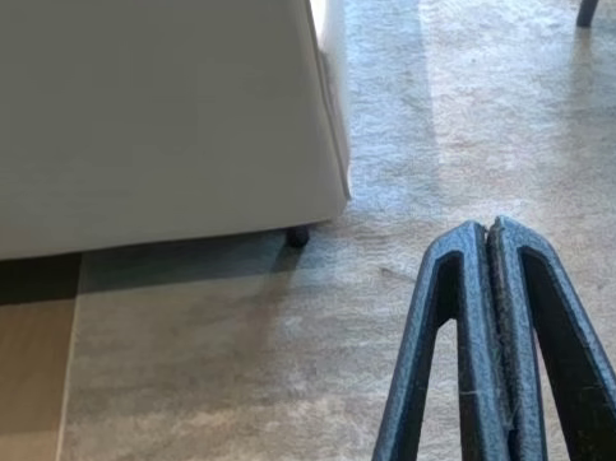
How far away from the viewer does the point at (302, 438) sit?
A: 596 mm
B: 1099 mm
B
i need the depth for the point at (22, 130)
A: 943 mm
B: 3888 mm
C: 1915 mm
A
Is the point at (565, 164) nearer the camera than the point at (124, 195), or is it the reverse?
A: the point at (124, 195)
B: the point at (565, 164)
A
